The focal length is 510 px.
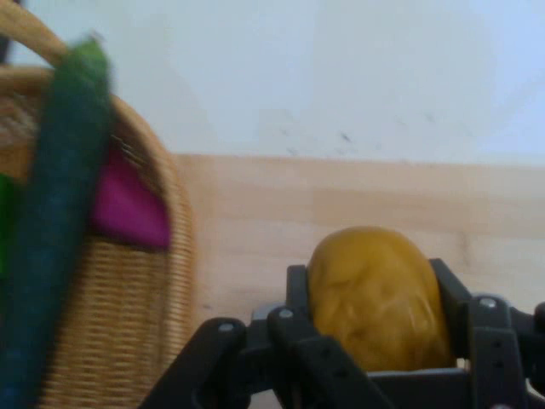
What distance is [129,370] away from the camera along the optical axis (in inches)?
13.00

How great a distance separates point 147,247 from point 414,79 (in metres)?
0.224

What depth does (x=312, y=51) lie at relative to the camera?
15.67 inches

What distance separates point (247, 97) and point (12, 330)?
0.223 m

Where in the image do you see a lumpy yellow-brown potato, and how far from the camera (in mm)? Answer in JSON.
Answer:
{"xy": [375, 294], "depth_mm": 150}

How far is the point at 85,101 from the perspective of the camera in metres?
0.293

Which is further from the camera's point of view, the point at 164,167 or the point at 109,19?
the point at 109,19

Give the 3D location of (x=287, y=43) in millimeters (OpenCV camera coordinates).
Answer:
(11, -126, 405)

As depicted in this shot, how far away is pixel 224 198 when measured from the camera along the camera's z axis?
358mm

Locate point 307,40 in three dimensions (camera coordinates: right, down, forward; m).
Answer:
(0.027, -0.127, 0.402)

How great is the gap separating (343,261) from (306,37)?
0.931ft

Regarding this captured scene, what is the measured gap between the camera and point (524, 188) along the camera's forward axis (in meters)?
0.327

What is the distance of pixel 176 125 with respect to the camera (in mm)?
393

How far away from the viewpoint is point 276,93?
39.1 centimetres

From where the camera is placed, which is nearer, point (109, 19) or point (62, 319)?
point (62, 319)

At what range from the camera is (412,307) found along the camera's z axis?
14.7 cm

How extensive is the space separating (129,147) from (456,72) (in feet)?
0.770
